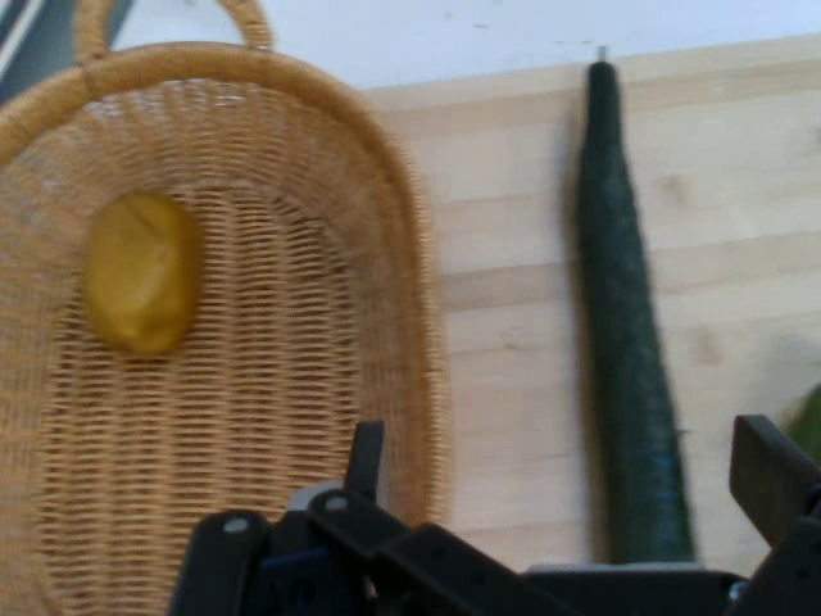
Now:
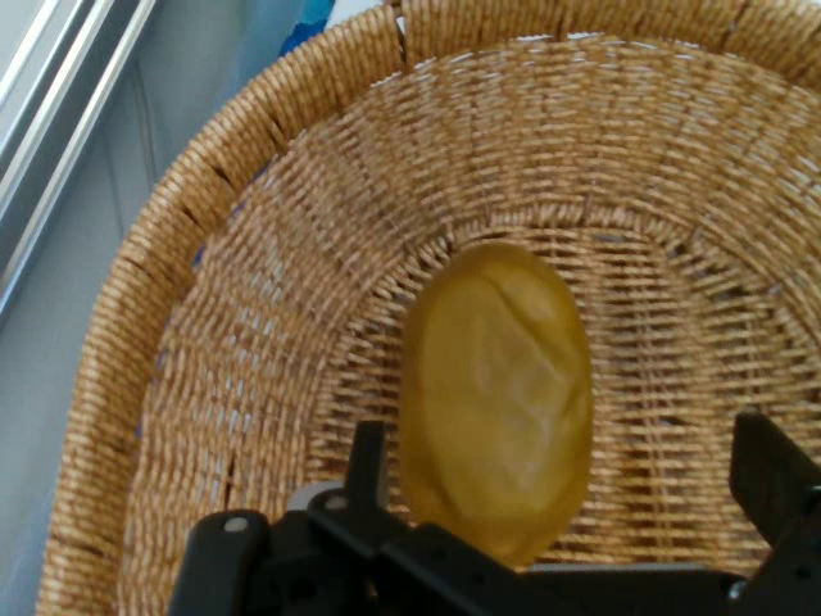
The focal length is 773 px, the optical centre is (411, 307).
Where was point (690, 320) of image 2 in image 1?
[279, 236]
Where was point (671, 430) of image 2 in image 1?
[261, 294]
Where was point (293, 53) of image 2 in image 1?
[24, 91]
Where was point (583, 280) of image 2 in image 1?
[223, 218]
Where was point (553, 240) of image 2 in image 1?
[209, 197]
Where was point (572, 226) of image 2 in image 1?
[221, 189]
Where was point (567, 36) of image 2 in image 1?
[190, 81]
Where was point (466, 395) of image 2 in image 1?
[107, 257]
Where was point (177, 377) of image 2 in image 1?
out of view
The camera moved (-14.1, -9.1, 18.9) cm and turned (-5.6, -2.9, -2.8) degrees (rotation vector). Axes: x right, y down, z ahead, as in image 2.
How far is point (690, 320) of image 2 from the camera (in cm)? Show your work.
Same point in image 1: (279, 236)
Lens distortion: small
Without the rotation = (279, 236) rotated by (5.6, 2.9, 2.8) degrees = (323, 154)
Shift in x = 323 − 690 = -367 px
Pixels from centre = 323 − 411 = -88 px
Depth = (focal length × move right − pixels from centre × move ahead) / shift = (773 × (-14.1) − (-88) × 18.9) / (-367) = (-10899.3 − (-1663.2)) / (-367) = -9236.1 / (-367) = 25.2 cm
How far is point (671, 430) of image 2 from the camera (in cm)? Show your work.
Same point in image 1: (261, 294)
Lens distortion: small
Without the rotation = (261, 294) rotated by (5.6, 2.9, 2.8) degrees = (303, 212)
Shift in x = 303 − 671 = -368 px
Pixels from centre = 303 − 411 = -108 px
Depth = (focal length × move right − pixels from centre × move ahead) / shift = (773 × (-14.1) − (-108) × 18.9) / (-368) = (-10899.3 − (-2041.2)) / (-368) = -8858.1 / (-368) = 24.1 cm
